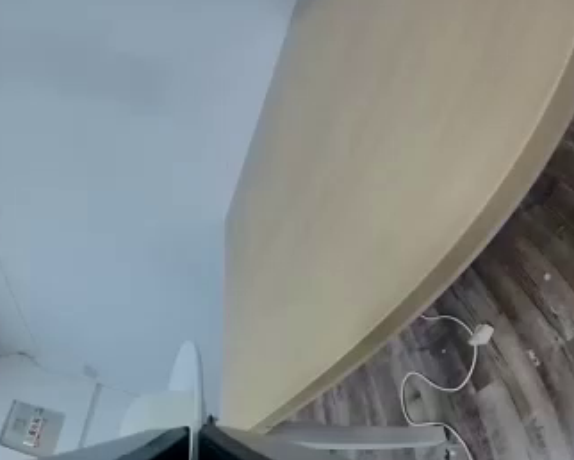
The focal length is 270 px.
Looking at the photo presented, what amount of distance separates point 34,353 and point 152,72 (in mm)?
2765

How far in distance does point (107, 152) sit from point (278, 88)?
72.0 cm

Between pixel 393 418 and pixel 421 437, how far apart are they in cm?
27.2

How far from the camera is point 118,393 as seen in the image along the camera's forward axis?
213.1 cm

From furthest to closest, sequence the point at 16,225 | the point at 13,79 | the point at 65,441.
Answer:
1. the point at 65,441
2. the point at 16,225
3. the point at 13,79

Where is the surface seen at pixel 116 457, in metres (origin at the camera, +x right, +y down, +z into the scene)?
(-0.046, 0.065, 0.049)

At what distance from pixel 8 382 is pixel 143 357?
1.871 meters

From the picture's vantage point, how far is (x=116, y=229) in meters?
1.172

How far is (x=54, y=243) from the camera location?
3.744ft

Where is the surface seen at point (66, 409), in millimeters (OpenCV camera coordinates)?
(-2189, 1788, 1718)

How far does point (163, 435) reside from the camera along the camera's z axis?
0.070 metres

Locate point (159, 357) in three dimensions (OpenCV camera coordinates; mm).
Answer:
(-983, 1001, 1801)

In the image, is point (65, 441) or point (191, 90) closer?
point (191, 90)

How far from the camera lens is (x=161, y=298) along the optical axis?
145.9 cm

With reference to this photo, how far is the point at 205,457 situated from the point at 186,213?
3.967 feet

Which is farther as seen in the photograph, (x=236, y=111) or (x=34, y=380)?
(x=34, y=380)

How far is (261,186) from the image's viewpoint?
2.580ft

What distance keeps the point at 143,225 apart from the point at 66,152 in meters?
0.491

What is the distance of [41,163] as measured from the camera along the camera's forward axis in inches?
36.25

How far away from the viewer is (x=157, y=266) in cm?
133.0

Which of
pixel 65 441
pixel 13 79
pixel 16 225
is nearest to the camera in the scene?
pixel 13 79

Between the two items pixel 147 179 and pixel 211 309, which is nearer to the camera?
pixel 147 179

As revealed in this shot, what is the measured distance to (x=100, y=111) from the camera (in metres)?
0.889
